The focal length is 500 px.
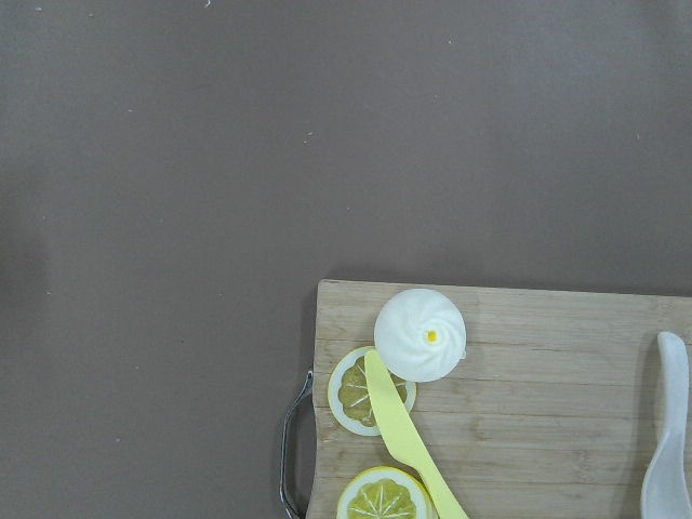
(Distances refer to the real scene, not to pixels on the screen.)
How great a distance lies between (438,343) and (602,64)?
26.1 cm

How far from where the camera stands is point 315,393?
1.104 ft

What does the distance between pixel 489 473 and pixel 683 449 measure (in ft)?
0.438

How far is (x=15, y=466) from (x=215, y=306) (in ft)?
0.551

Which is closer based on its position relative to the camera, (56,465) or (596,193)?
(56,465)

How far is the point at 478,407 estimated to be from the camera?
1.127ft

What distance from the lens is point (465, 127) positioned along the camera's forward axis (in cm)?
37.6

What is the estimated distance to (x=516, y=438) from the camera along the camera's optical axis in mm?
343

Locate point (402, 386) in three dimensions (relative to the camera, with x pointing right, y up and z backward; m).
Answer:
(0.038, -0.083, -0.336)

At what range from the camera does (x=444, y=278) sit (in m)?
0.364

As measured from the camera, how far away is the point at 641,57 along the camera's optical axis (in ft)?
1.281

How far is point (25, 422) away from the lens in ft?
1.104

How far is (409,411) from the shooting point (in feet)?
1.100

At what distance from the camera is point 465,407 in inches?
13.49

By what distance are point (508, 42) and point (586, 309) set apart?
0.685ft

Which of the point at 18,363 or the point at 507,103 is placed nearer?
the point at 18,363

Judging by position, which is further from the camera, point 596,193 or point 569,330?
point 596,193

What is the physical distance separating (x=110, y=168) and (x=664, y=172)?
41.1 centimetres

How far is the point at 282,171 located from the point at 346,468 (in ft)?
0.689

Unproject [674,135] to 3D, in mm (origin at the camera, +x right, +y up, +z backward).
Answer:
(253, 98, -386)

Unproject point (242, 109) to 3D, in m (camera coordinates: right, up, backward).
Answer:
(-0.075, 0.111, -0.366)
